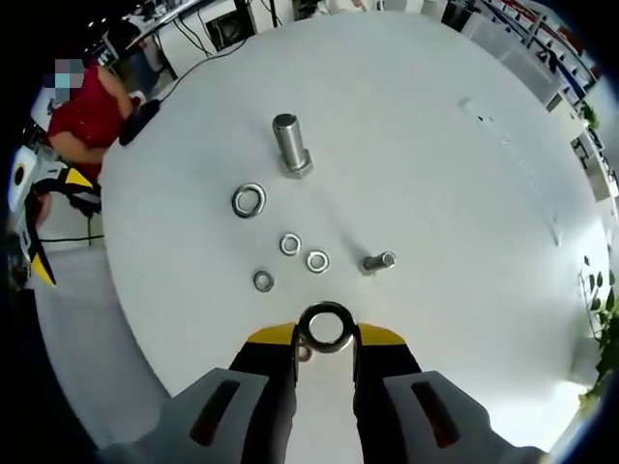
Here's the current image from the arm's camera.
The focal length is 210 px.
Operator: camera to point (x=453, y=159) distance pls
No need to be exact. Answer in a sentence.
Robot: The camera sees point (x=453, y=159) at a depth of 193 mm.
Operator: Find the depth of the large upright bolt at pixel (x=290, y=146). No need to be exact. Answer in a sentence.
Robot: The camera sees the large upright bolt at pixel (x=290, y=146) at a depth of 151 mm.
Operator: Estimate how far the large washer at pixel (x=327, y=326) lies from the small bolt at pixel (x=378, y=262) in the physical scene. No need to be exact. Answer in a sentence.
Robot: A string stretched from the small bolt at pixel (x=378, y=262) to the large washer at pixel (x=327, y=326) would measure 78 mm.
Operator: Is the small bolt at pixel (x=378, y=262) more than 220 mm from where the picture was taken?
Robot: No.
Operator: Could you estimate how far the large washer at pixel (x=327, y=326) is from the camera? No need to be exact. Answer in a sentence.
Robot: In this image, the depth of the large washer at pixel (x=327, y=326) is roughly 165 mm.
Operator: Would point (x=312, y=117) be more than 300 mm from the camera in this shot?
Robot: No.
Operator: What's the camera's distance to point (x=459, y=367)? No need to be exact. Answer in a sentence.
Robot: The photo places point (x=459, y=367) at a depth of 146 mm.
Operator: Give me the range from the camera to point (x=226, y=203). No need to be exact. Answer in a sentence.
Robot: The range from the camera to point (x=226, y=203) is 193 mm.
